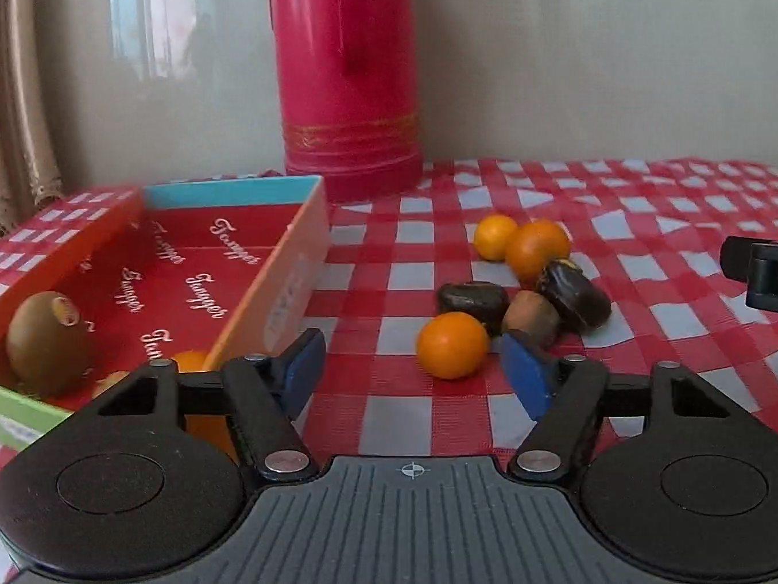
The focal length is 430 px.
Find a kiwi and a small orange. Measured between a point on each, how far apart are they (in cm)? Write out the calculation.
Kiwi: pixel (51, 328), depth ~ 15.9 cm
Small orange: pixel (539, 242), depth ~ 25.2 cm
Offset in the image plane ~ 26.8 cm
Depth offset = 25.2 - 15.9 = 9.3 cm
Straight-line distance = sqrt(offset in the image plane**2 + depth offset**2) = sqrt(26.8**2 + 9.3**2) = 28.4 cm
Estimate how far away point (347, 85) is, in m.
0.367
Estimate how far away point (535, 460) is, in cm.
6.1
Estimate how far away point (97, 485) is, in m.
0.043
